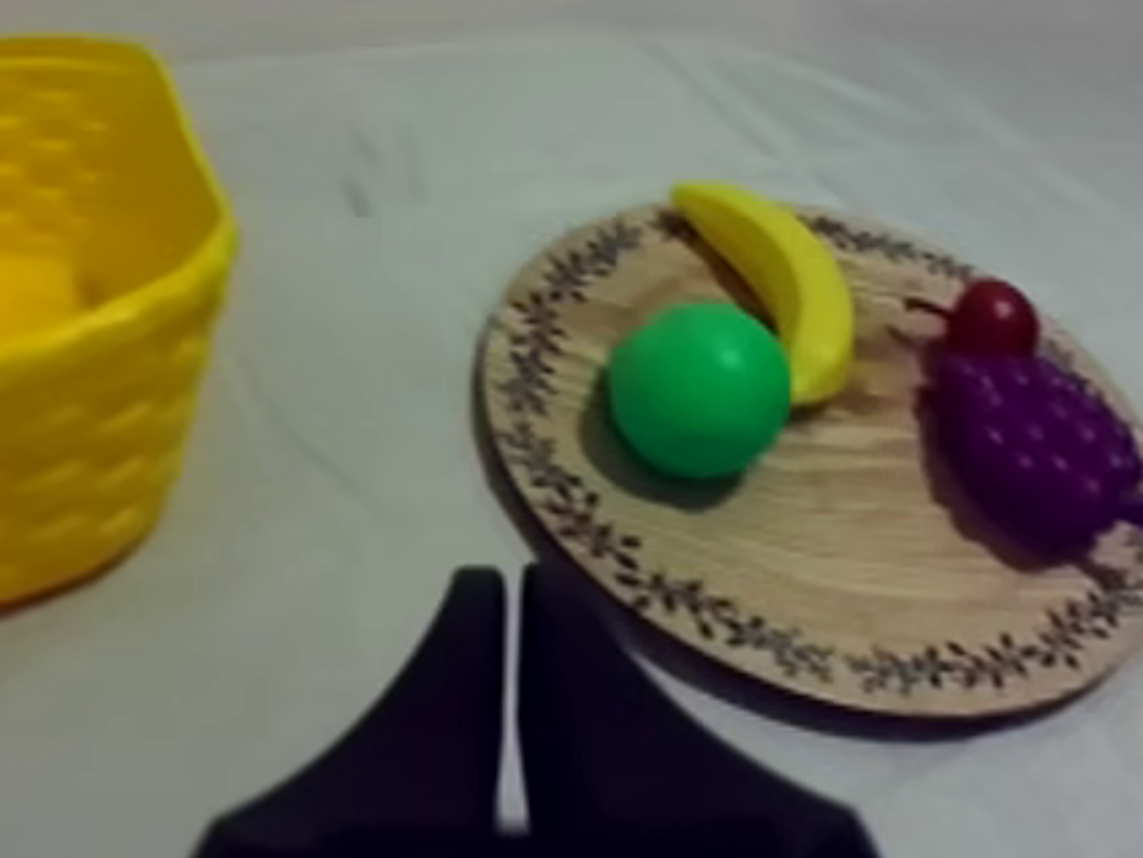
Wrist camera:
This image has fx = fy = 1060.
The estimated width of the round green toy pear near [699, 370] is 0.067 m.
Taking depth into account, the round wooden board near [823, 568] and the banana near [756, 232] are 0.185 m apart.
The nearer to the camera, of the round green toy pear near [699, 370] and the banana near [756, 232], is the round green toy pear.
